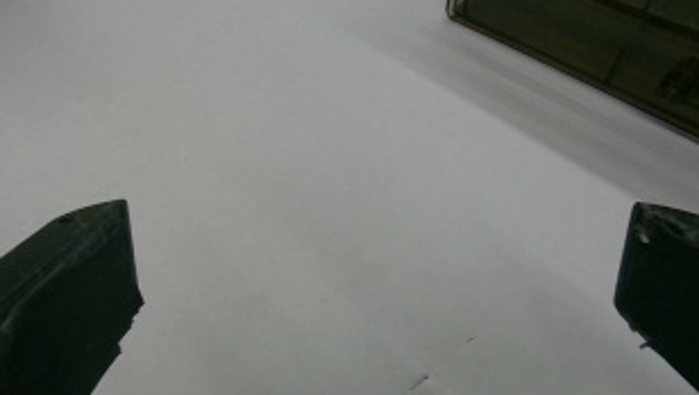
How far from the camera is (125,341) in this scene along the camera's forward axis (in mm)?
142

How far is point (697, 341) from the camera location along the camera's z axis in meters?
0.08

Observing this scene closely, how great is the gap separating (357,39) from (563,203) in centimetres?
12.0

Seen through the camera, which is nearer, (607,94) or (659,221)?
(659,221)

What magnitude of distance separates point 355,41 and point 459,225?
0.11 m

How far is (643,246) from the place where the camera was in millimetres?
85

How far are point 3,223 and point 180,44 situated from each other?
0.11 metres

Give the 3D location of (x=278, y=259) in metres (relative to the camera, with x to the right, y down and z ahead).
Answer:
(-0.023, 0.020, 0.159)

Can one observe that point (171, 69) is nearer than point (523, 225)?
No

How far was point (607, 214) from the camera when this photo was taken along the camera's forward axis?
0.17 metres

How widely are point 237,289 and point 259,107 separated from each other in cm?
8.3

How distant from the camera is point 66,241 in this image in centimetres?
7.0

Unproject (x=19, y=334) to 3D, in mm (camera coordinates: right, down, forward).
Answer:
(-38, 16, 56)

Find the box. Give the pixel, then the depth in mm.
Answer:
(670,17), 175 mm

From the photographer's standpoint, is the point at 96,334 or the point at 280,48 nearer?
the point at 96,334

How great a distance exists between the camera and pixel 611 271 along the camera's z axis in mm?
158

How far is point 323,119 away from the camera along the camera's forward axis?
200 millimetres

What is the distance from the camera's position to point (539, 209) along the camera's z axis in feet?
0.56
